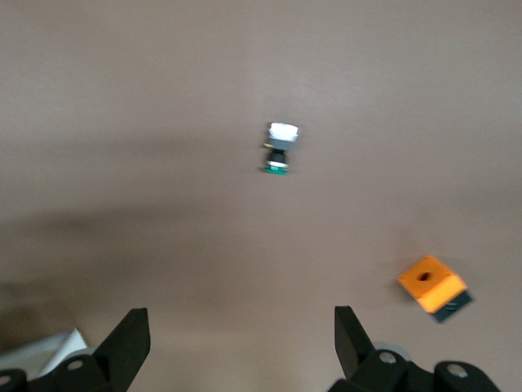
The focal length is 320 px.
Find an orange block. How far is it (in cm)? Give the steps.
Location: (432, 283)
Endpoints: (415, 264), (449, 300)
Size in pixels = sqrt((449 - 415)**2 + (300 - 264)**2) = 50 px
Real size ~ 8.1 cm
Distance from the camera = focal length * real size / size in pixels = 320 * 8.1 / 50 = 51.8 cm
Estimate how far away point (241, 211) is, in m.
0.53
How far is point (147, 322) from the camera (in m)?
0.16
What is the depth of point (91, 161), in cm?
49.6
